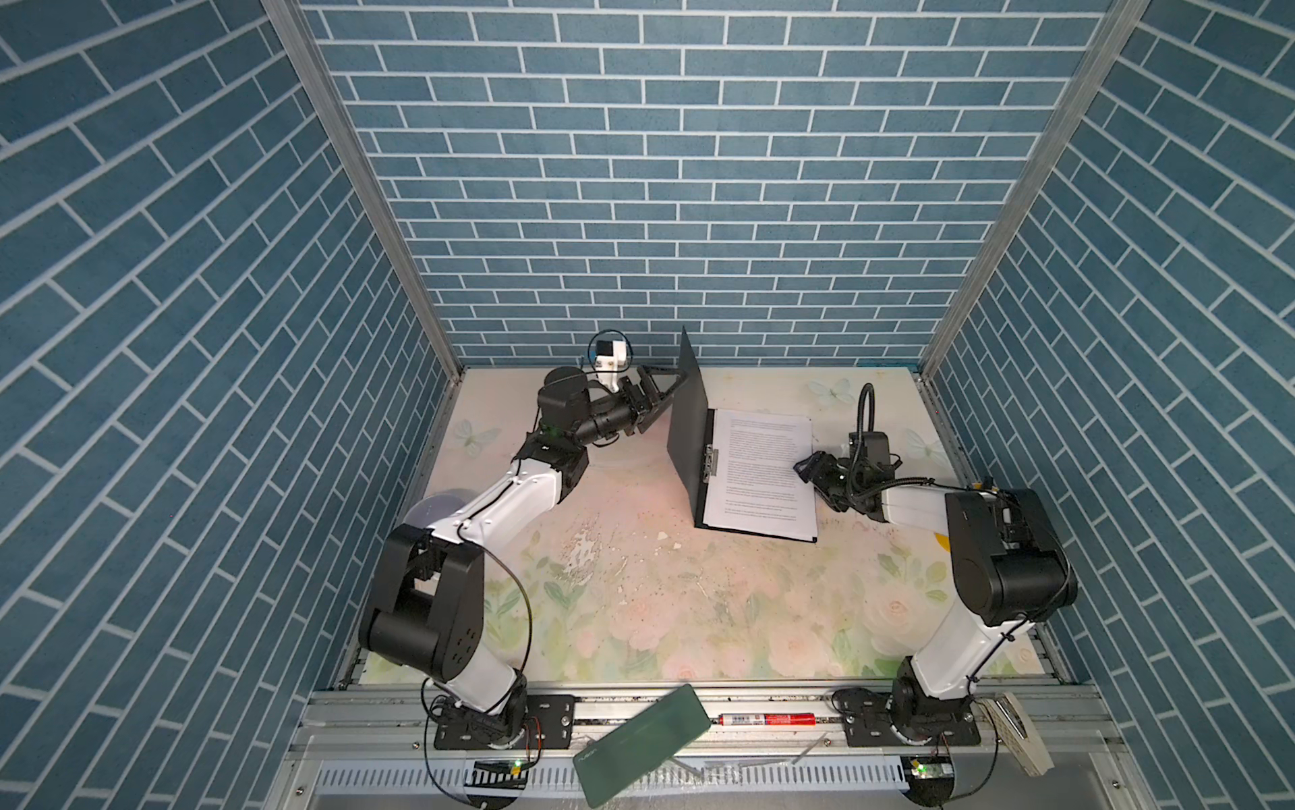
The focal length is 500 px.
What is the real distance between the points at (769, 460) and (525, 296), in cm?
65.4
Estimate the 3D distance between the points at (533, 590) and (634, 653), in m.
0.21
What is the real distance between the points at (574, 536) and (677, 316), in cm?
54.8
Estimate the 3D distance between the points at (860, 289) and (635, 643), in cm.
86.9
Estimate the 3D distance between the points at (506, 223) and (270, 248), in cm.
39.7
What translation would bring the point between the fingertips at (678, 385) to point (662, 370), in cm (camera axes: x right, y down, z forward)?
-2.5, -1.8, -6.4
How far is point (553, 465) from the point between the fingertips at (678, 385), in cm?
25.3
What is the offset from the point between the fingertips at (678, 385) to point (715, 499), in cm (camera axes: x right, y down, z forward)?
7.8, 21.7, 19.9
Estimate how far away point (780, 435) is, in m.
1.11
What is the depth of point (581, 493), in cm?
68.5
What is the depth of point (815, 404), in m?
1.19
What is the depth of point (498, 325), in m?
1.19
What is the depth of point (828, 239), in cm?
101.7
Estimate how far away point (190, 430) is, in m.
0.58
